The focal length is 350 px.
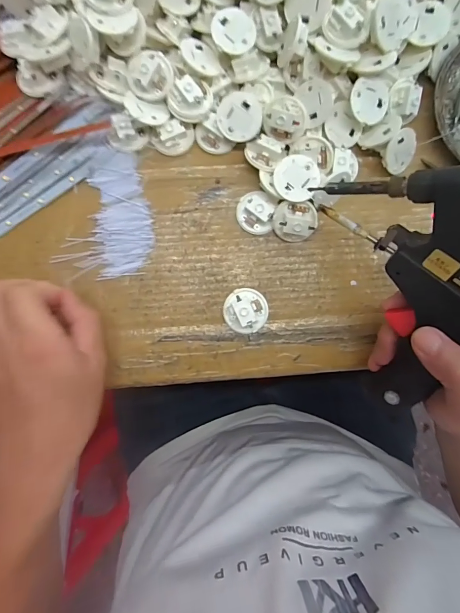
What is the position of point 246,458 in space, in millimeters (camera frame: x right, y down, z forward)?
(19, 155, 385)

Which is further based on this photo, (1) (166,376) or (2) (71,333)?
(1) (166,376)

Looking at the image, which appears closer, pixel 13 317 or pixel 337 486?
pixel 13 317

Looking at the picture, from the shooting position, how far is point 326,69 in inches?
10.83

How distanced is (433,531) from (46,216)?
0.402 meters

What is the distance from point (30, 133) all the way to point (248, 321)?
251 millimetres

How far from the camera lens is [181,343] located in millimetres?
318

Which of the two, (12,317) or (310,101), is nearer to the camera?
(12,317)

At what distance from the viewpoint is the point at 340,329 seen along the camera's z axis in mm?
313

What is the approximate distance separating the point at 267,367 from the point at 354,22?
0.289 m

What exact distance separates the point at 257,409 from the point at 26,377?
29.8cm

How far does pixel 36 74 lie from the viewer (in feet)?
0.949

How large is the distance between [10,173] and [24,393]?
0.632 feet

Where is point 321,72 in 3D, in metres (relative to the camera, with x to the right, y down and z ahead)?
(0.079, -0.202, 0.279)

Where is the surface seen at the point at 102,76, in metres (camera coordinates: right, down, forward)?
(-0.109, -0.199, 0.291)

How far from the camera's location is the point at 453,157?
29.1 centimetres

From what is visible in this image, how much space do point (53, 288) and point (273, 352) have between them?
185 millimetres

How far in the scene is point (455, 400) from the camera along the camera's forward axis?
0.727 ft

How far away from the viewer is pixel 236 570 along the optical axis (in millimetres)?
246

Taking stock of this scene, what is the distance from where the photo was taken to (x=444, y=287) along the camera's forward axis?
0.206 metres

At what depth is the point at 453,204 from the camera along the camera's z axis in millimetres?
181
